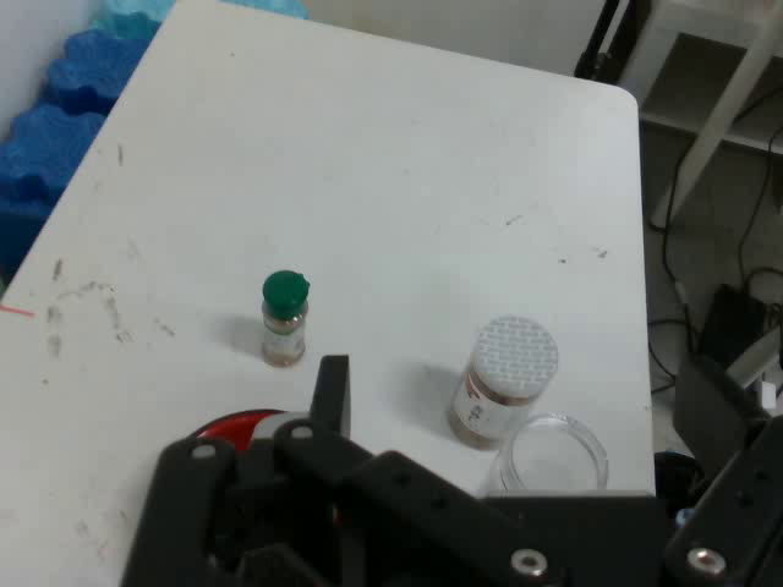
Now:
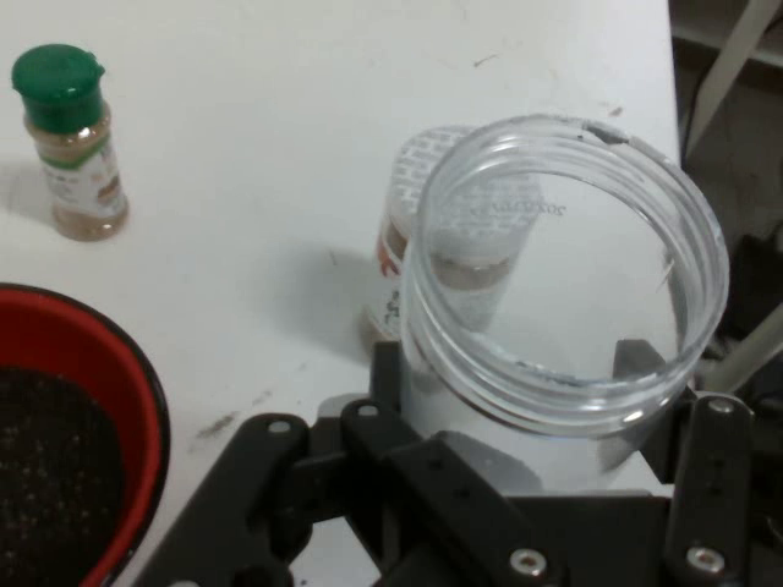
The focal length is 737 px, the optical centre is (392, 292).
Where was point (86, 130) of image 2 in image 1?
[297, 317]
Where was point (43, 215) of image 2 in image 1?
[256, 351]
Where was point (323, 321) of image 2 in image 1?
[425, 413]
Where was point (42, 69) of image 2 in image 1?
[280, 288]
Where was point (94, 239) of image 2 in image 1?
[285, 366]
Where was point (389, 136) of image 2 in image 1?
[454, 282]
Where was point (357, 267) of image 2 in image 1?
[445, 375]
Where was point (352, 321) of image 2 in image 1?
[442, 412]
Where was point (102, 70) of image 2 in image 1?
[308, 285]
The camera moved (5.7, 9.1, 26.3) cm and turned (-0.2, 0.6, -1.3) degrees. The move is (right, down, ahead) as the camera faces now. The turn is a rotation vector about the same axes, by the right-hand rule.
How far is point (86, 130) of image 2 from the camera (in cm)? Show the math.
Match in image 1: (297, 317)
Lens distortion: small
Corrected for the turn = (297, 317) rotated by (0.2, -0.6, 1.3) degrees = (289, 312)
Parallax in x = 289 - 86 = 203 px
Pixels from centre = 289 - 392 = -103 px
Depth = (focal length · move right - pixels from centre · move ahead) / parallax = (737 · 5.7 - (-103) · 26.3) / 203 = (4200.9 - (-2708.9)) / 203 = 6909.8 / 203 = 34.0 cm
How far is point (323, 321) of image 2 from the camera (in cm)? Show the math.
Match in image 1: (425, 413)
Lens distortion: small
Corrected for the turn = (425, 413) rotated by (0.2, -0.6, 1.3) degrees = (415, 411)
Parallax in x = 415 - 323 = 92 px
Pixels from centre = 415 - 392 = 23 px
Depth = (focal length · move right - pixels from centre · move ahead) / parallax = (737 · 5.7 - 23 · 26.3) / 92 = (4200.9 - 604.9) / 92 = 3596 / 92 = 39.1 cm
